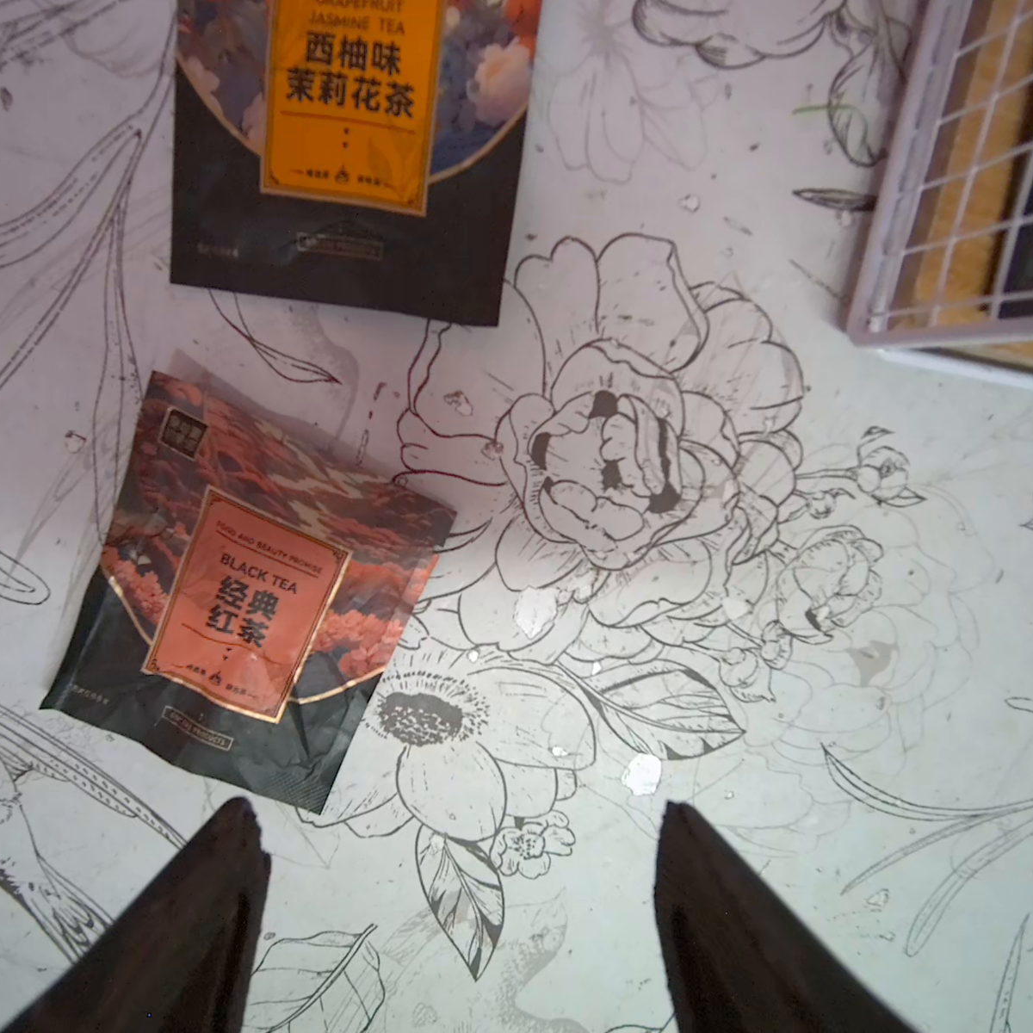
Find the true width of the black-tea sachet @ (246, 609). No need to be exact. About 74 mm, judging by the image.
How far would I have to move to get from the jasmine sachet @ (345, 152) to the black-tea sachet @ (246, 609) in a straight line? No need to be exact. Best guess: 103 mm.
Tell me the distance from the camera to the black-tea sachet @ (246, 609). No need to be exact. About 145 mm.
